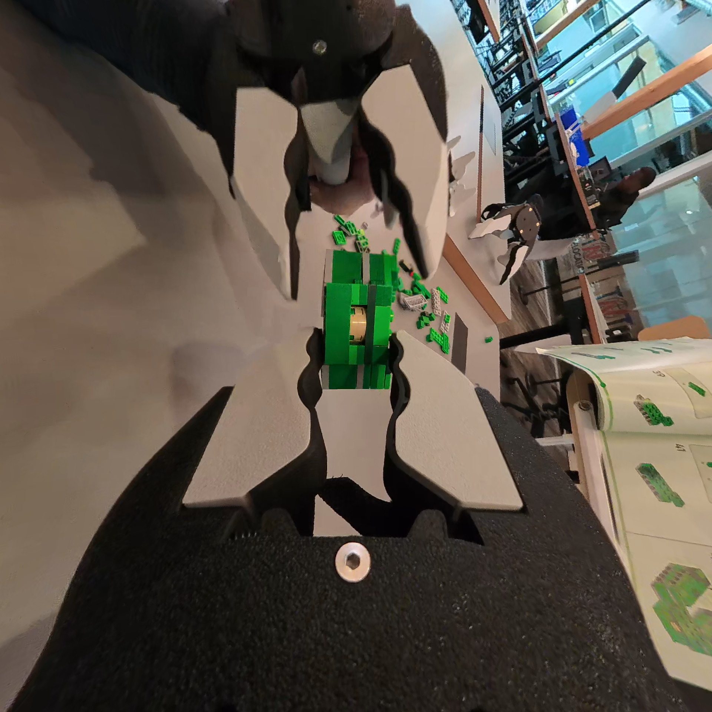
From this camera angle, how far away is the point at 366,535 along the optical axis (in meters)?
0.086

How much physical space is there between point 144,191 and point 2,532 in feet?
0.726

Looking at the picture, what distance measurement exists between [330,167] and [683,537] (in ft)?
1.357

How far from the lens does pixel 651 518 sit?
27.7 centimetres

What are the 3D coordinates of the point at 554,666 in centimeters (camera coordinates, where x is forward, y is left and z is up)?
(4.0, -2.6, -4.1)

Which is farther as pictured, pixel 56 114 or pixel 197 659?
pixel 56 114

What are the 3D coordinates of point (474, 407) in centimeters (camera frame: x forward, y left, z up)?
(8.6, -3.4, -1.5)

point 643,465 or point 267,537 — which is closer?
point 267,537

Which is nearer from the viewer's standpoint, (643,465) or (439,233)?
(439,233)

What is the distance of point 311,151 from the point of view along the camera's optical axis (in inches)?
6.45

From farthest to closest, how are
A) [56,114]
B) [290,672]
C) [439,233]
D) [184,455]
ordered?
[56,114], [439,233], [184,455], [290,672]

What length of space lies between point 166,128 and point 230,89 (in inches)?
6.77

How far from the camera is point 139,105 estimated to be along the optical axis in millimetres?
234

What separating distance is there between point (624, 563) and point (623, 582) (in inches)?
12.94

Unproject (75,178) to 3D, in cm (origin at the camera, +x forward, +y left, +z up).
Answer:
(19.4, 18.2, 11.5)

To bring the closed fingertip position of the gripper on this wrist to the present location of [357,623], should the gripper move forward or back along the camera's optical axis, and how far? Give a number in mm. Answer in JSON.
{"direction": "back", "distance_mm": 100}

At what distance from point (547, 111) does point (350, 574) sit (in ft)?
14.999

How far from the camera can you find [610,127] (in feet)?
12.465

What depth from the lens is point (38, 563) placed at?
0.147 meters

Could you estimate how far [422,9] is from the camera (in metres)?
0.794

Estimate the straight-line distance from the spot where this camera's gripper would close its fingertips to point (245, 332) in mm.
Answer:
144

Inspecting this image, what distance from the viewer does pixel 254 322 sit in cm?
26.1

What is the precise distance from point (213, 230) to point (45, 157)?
0.100 meters

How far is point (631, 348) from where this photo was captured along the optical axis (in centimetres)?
35.7

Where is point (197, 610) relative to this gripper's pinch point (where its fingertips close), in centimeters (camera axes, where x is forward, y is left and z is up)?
(-9.9, 2.3, -4.7)

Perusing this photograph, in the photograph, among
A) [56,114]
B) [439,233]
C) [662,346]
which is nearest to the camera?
[439,233]

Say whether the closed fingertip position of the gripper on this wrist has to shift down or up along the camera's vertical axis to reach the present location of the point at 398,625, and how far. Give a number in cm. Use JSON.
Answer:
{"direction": "down", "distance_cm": 4.8}
